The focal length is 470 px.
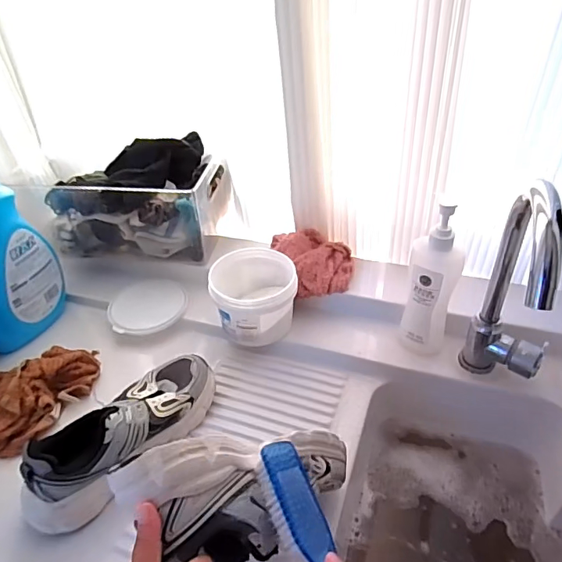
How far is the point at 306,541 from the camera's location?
37.3cm

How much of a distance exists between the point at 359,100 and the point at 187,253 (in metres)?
0.36

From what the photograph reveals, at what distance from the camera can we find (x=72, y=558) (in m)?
0.52

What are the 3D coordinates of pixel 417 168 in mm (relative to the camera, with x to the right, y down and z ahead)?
(185, -152, 635)

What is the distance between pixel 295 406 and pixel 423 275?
24.1 cm

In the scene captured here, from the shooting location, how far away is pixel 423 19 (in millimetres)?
518

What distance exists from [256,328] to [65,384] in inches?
10.46

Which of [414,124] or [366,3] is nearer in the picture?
[366,3]

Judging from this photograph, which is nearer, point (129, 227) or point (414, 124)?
point (414, 124)

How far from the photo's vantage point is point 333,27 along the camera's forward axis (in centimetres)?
55.8

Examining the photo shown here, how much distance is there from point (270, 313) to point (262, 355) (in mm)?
86

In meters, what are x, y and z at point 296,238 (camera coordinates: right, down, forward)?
(0.026, -0.068, 0.749)

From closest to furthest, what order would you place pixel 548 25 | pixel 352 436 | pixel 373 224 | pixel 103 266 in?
pixel 548 25 → pixel 352 436 → pixel 373 224 → pixel 103 266

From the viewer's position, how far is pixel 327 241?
0.78 m

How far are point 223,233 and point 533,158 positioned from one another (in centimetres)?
49.1

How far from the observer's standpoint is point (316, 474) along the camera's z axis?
1.497ft

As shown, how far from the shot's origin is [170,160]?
809 mm

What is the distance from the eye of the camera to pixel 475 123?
1.891 feet

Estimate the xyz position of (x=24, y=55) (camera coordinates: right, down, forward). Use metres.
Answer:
(-0.395, -0.347, 0.761)

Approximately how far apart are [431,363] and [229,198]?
472 mm

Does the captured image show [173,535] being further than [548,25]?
No

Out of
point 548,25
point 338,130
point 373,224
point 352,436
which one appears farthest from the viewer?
point 373,224

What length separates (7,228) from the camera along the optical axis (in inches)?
26.40
